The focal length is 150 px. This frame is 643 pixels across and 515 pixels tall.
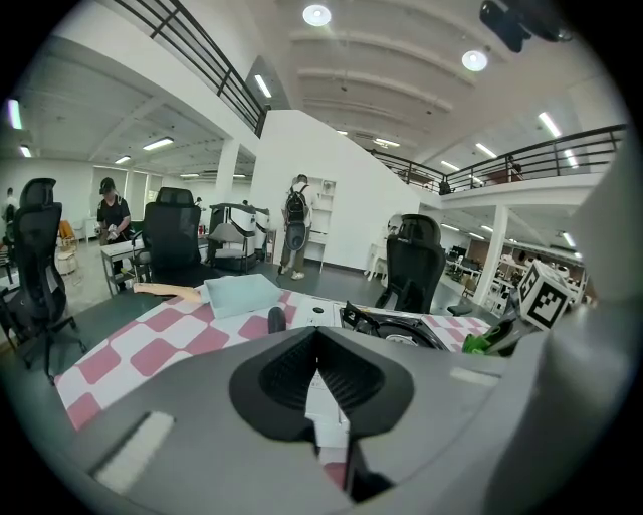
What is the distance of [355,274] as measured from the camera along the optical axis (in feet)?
10.613

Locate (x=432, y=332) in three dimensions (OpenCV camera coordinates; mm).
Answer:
(252, 170, 261)

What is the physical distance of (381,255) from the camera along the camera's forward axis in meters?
2.978

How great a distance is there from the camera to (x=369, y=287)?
2660mm

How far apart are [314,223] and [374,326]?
3020mm

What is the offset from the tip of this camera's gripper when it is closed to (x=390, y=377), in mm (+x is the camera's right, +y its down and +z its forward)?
(23, -1, -60)

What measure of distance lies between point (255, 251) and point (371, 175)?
286.0 cm

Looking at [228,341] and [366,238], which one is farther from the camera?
[366,238]

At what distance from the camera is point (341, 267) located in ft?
10.881

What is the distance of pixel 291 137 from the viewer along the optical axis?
113.30 inches

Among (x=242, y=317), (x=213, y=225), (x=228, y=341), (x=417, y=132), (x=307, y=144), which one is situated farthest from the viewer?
(x=417, y=132)

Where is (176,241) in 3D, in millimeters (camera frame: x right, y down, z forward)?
(-1235, -112, 1043)

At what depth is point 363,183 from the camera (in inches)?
116.44

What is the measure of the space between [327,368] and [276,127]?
424.3 cm

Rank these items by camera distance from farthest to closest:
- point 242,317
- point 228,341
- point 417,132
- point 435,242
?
point 417,132, point 435,242, point 242,317, point 228,341

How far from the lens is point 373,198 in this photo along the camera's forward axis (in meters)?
3.010

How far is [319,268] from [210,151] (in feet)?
13.472

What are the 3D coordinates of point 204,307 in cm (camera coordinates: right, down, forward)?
(-29.1, 13.6, 32.7)

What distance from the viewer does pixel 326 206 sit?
121.25 inches

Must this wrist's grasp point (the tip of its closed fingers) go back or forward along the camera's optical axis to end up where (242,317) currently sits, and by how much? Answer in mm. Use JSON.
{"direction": "forward", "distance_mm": 225}

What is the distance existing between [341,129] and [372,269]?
20.159 feet

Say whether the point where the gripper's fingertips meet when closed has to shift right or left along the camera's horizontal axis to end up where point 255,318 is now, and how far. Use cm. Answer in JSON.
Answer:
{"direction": "left", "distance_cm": 16.0}

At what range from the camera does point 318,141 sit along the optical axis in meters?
2.845

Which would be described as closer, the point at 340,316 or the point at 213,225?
the point at 340,316

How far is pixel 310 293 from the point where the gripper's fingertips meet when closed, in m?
2.042

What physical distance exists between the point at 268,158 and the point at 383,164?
2557mm
